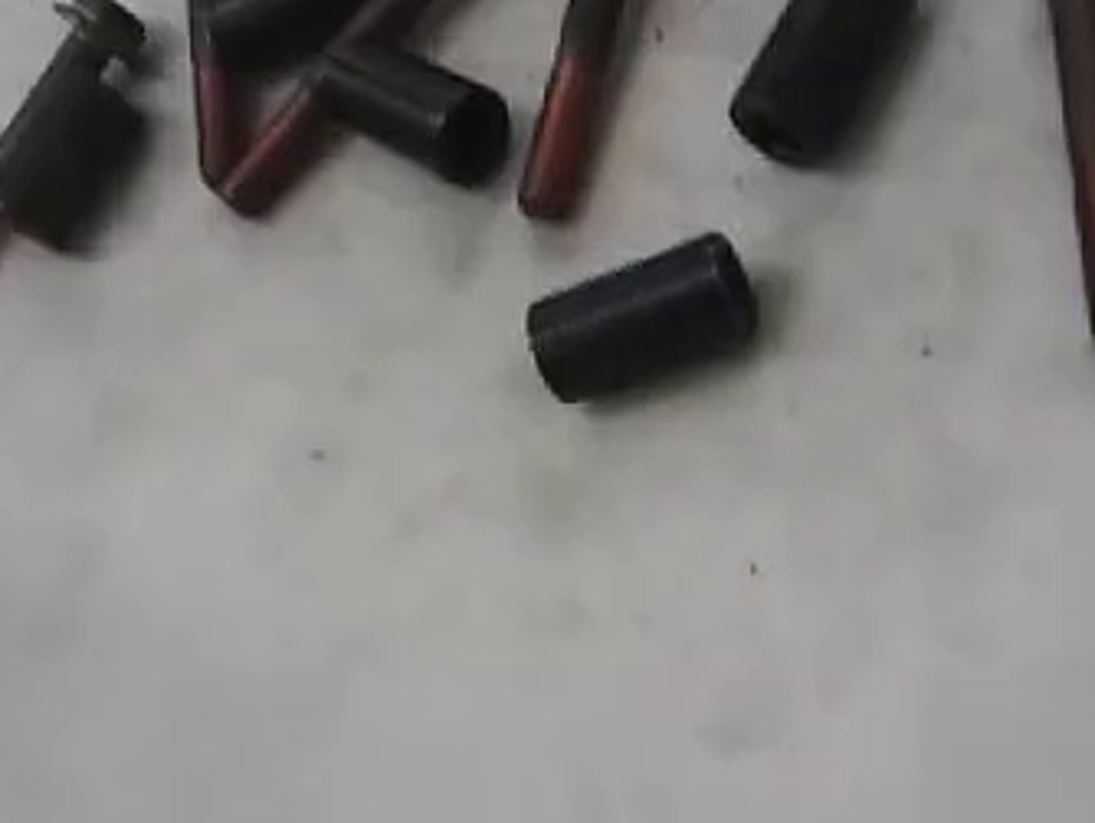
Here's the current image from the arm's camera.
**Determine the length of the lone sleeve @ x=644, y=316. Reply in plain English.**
The estimate for the length of the lone sleeve @ x=644, y=316 is 0.036 m.

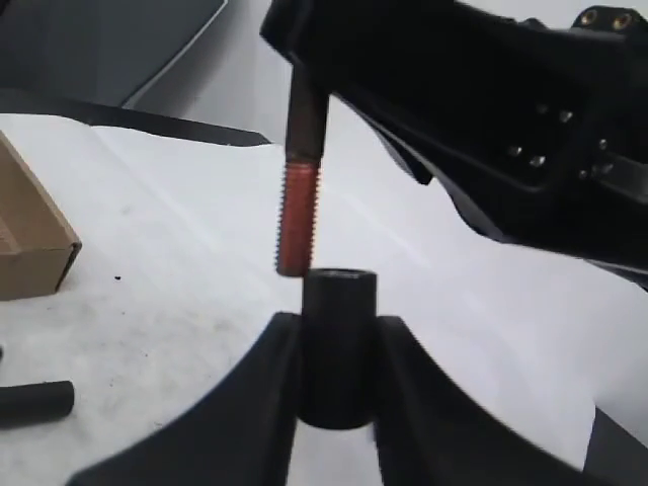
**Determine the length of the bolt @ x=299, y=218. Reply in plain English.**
The estimate for the length of the bolt @ x=299, y=218 is 0.042 m.

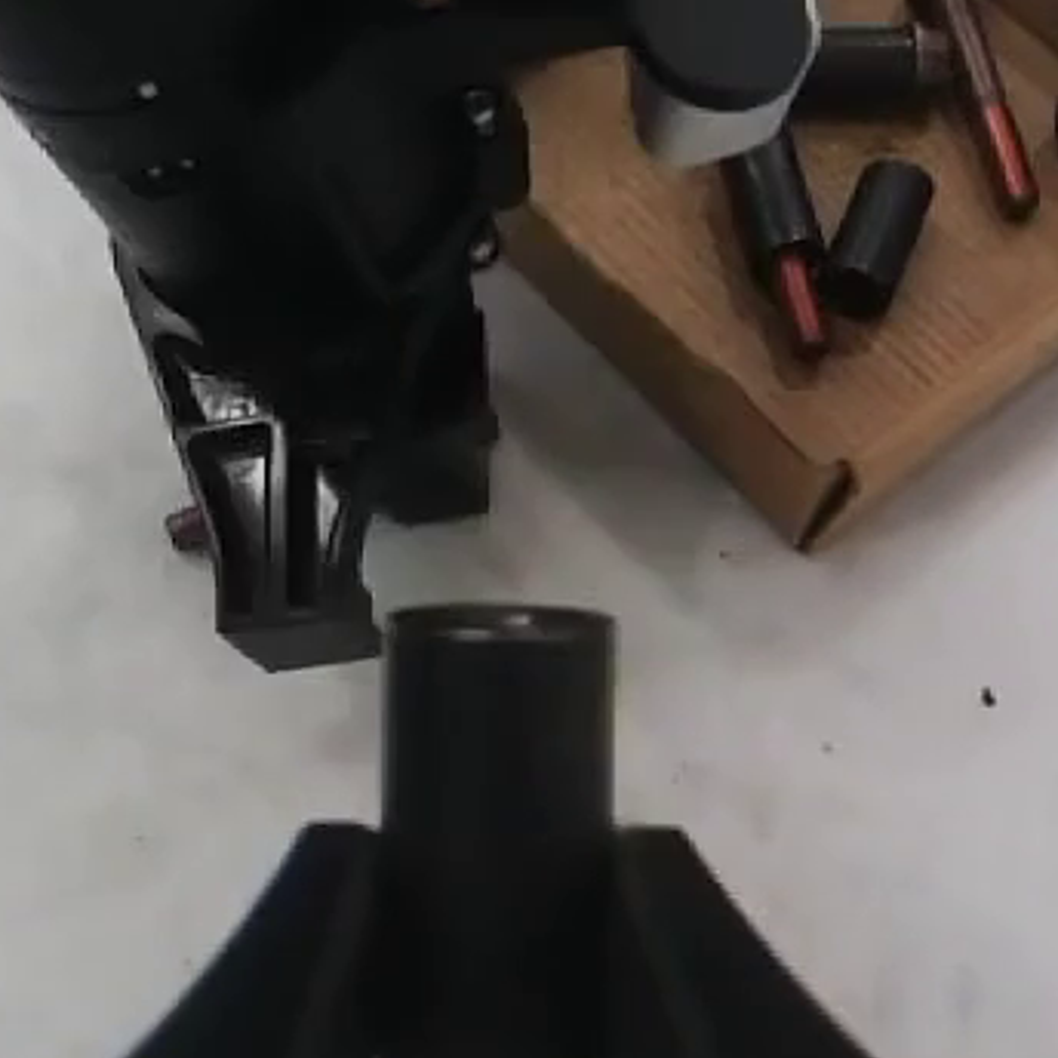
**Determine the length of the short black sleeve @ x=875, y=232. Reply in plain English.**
The estimate for the length of the short black sleeve @ x=875, y=232 is 0.037 m.

